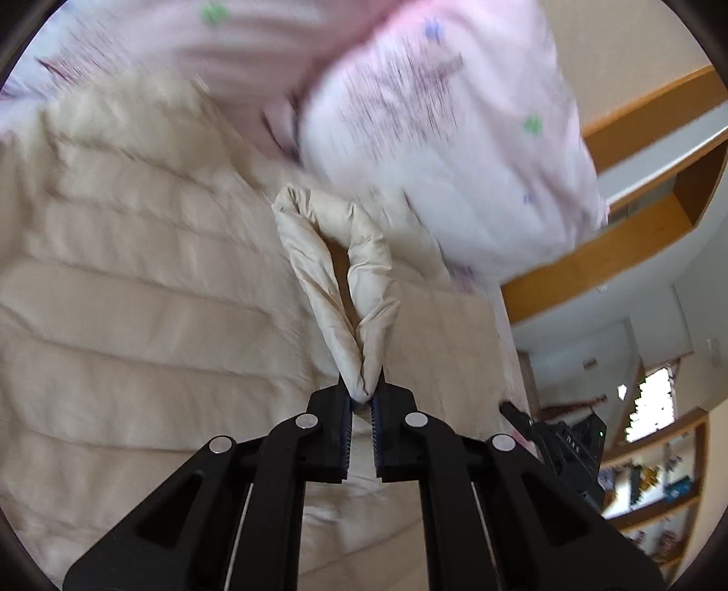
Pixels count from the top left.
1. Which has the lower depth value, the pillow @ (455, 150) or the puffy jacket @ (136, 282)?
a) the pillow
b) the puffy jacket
b
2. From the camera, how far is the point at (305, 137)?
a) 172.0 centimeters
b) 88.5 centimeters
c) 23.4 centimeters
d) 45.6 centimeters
c
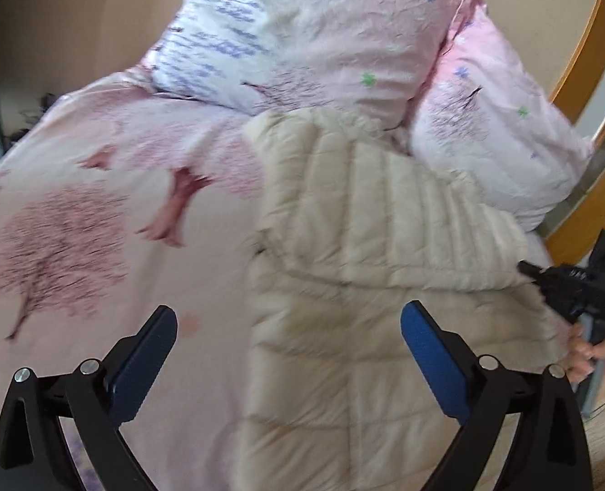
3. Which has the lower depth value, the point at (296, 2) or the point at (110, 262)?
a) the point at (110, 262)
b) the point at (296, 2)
a
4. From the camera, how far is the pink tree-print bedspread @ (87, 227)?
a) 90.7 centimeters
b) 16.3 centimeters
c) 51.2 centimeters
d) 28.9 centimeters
b
